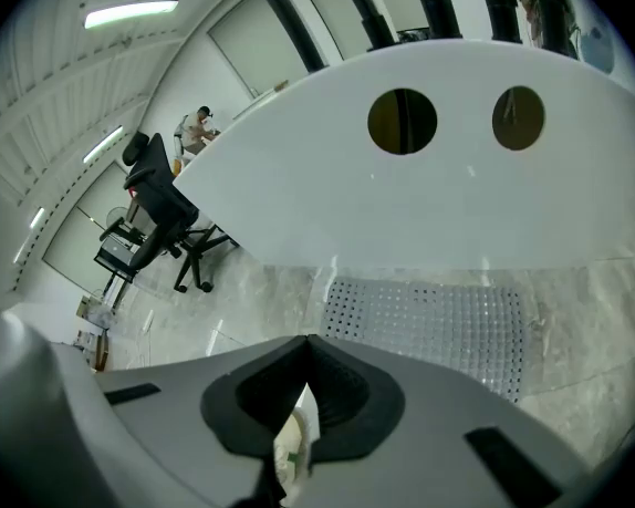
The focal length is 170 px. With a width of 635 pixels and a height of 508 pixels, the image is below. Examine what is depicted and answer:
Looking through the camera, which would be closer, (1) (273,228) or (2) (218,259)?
(1) (273,228)

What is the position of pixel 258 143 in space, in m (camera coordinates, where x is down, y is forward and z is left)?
(-0.224, 0.289, 0.117)

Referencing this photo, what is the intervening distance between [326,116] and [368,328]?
0.547m

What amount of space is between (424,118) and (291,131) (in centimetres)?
21.9

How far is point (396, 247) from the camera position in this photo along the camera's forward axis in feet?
1.518

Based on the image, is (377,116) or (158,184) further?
(158,184)

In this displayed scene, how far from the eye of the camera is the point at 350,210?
394 millimetres

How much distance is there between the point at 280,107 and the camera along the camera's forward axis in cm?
22.3

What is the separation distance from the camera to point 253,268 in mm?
872

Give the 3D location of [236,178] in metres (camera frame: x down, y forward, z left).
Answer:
(-0.196, 0.383, 0.208)

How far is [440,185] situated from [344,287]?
44.0 centimetres

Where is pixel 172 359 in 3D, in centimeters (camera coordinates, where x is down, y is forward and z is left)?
(68.5, 74.9, 93.2)

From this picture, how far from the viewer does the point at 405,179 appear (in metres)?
0.287

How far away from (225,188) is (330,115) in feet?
1.149

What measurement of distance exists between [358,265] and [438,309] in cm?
30.1

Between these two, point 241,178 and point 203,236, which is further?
point 203,236

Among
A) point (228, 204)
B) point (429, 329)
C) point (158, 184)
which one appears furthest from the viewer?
point (158, 184)

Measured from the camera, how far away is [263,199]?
1.414 feet

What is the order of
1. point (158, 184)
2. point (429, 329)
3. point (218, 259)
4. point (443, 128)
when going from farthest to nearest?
point (218, 259), point (158, 184), point (429, 329), point (443, 128)

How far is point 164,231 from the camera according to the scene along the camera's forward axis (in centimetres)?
67.6

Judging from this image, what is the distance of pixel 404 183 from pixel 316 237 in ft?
0.971

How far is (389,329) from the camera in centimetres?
46.8

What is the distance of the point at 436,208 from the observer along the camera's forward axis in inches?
12.45
